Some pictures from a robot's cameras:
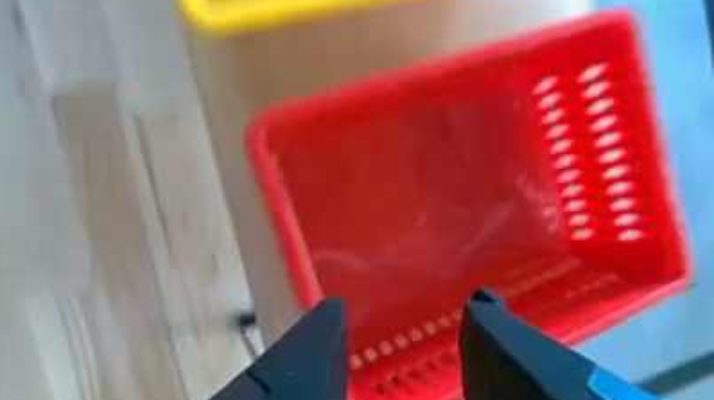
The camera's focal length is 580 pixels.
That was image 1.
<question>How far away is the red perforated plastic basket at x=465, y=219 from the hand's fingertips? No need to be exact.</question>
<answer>approx 165 millimeters</answer>
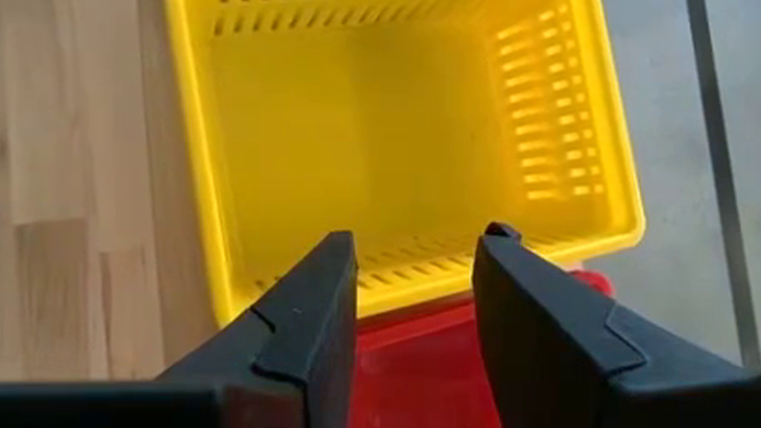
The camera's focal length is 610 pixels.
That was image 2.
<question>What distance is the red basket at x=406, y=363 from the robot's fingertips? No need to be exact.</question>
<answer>Around 163 millimeters to the red basket at x=406, y=363.</answer>
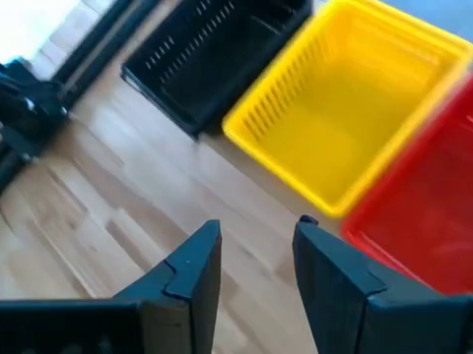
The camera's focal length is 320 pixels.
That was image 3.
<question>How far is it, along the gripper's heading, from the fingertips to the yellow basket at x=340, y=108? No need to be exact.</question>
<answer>237 millimeters more.</answer>
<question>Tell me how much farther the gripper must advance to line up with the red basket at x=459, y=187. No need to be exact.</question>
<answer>Estimated 144 millimeters.</answer>
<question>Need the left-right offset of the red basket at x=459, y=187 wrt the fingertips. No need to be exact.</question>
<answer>179 millimeters right, approximately.</answer>
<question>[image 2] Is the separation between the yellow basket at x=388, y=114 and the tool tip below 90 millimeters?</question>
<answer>nope</answer>
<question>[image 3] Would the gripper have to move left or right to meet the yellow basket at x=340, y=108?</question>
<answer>Pretty sure it's right.</answer>
